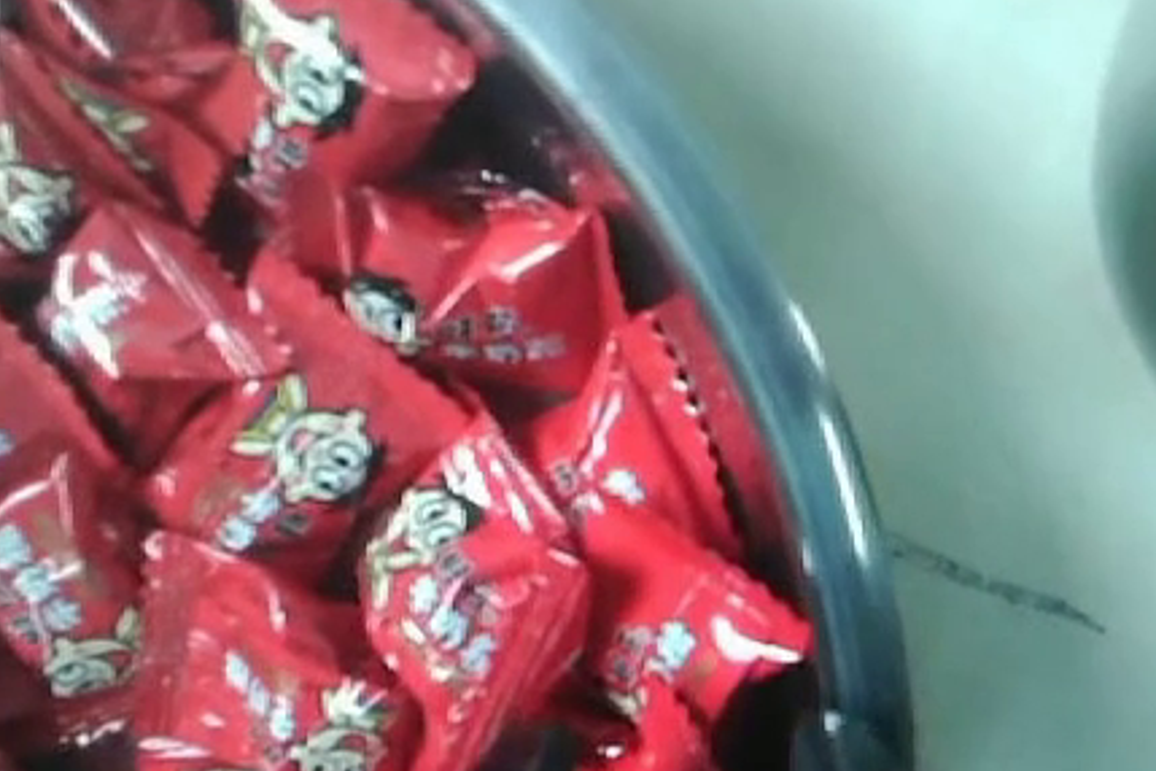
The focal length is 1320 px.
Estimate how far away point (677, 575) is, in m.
0.136
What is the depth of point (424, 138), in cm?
14.6
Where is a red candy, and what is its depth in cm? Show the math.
Pixel: (146, 319)
Opposite edges: (82, 231), (206, 401)
Size in the image = √((206 − 82)² + (401 − 231)²) = 210 px
Real size ≈ 2.3 cm
Depth = focal length × real size ÷ size in the image = 1320 × 2.3 ÷ 210 = 14.5 cm
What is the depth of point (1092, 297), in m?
0.153
